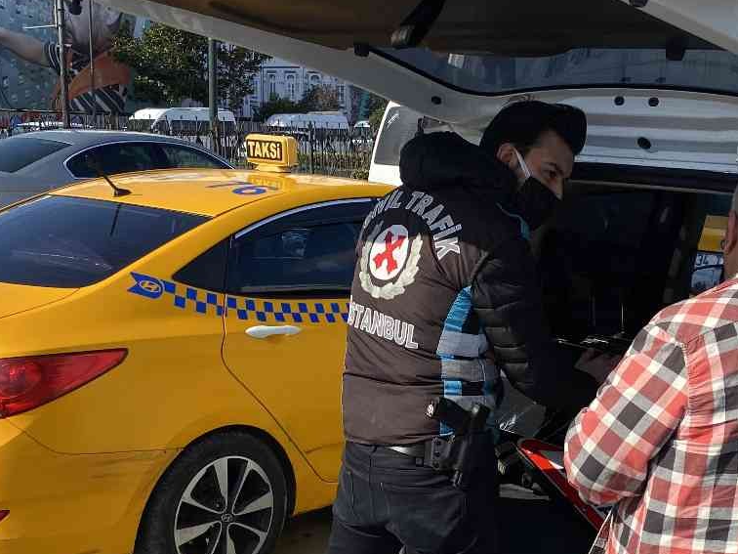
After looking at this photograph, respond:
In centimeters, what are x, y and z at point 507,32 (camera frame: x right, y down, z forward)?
(40, -71, 334)

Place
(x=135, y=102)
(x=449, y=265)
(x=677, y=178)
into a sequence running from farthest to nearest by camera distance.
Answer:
(x=135, y=102), (x=677, y=178), (x=449, y=265)

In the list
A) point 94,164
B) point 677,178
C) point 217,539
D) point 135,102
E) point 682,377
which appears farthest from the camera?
point 135,102

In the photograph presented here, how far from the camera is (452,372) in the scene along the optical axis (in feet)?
8.42

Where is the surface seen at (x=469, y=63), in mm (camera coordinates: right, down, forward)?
(329, -689, 3744)

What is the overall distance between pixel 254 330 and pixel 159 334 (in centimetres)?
43

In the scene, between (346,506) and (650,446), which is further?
(346,506)

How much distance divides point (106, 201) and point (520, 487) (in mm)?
2120

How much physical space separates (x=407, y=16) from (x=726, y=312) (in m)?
1.56

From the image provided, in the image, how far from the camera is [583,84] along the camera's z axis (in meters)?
3.46

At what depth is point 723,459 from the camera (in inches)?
73.5

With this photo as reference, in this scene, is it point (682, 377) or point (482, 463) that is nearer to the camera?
point (682, 377)

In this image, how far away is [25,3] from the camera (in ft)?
175

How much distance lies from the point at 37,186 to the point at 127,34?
1724 inches

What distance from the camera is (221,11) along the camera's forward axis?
342cm

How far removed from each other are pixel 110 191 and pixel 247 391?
121 cm

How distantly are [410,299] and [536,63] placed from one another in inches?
51.1

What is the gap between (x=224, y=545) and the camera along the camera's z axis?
4216 mm

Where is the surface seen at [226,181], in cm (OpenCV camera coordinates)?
(-61, -41, 497)

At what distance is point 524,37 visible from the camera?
11.1ft

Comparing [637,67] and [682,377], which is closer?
[682,377]

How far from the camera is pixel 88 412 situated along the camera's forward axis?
376 centimetres

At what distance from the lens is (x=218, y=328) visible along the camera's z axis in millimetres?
4200
